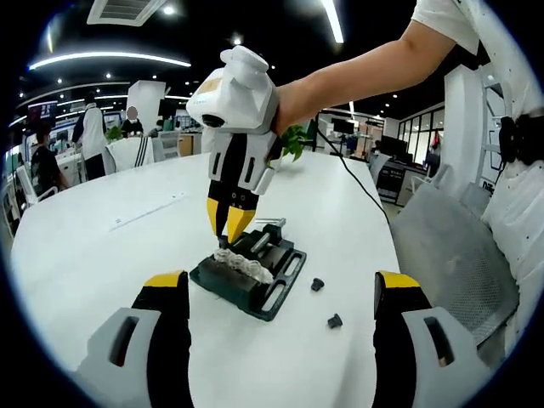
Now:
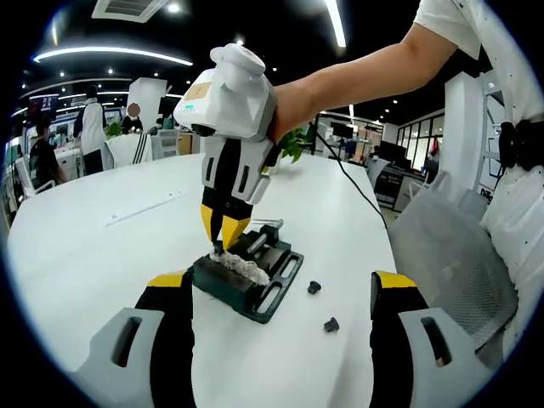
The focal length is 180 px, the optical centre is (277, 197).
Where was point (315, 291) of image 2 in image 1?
[319, 288]
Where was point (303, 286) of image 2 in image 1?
[306, 284]
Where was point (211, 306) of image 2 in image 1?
[216, 305]
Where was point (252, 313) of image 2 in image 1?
[257, 311]
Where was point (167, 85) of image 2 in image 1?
[166, 87]
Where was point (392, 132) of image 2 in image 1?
[393, 126]
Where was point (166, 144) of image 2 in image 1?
[167, 145]
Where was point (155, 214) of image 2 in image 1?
[158, 217]
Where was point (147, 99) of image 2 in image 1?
[146, 102]
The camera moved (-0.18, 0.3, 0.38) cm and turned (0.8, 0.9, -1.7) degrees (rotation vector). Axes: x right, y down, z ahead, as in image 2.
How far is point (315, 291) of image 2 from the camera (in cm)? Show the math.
In image 1: (319, 288)
Lens distortion: too large to triangulate
Estimated depth: about 23.0 cm
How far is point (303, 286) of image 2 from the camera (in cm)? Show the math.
In image 1: (306, 284)
Lens distortion: too large to triangulate
Estimated depth: about 24.5 cm
